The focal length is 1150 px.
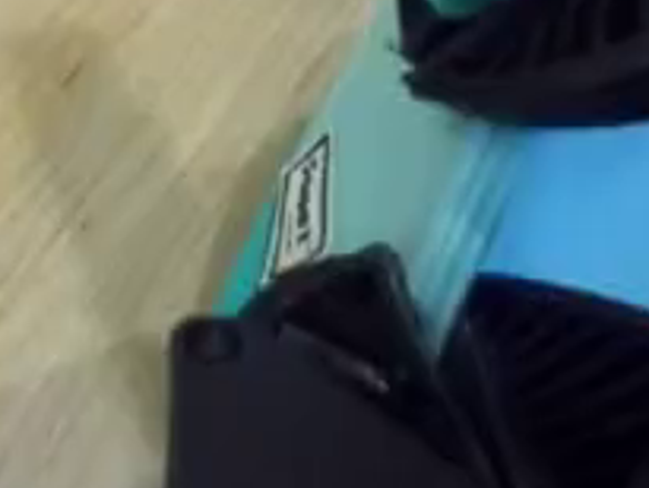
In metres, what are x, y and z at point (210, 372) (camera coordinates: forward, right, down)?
(0.150, -0.015, 0.017)

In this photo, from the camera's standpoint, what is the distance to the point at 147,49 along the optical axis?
318 millimetres

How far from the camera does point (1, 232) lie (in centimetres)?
27.0

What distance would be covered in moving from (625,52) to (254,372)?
0.064 m

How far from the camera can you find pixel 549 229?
195 mm

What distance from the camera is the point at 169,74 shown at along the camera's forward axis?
1.031 ft

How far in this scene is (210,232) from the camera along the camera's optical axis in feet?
0.941

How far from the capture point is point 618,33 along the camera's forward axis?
0.163 m

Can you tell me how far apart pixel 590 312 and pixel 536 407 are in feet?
0.052

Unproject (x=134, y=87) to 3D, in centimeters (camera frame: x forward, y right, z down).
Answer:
(30.8, -5.1, -4.3)

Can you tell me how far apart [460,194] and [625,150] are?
0.026 metres

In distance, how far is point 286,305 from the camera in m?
0.170

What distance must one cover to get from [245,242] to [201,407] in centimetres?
13.8

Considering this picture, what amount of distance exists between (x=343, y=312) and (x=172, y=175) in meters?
0.132

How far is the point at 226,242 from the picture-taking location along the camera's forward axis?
0.941 ft

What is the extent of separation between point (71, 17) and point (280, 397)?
0.200 meters

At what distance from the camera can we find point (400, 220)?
0.646 ft

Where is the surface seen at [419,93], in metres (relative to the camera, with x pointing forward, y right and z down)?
(0.181, 0.014, -0.023)
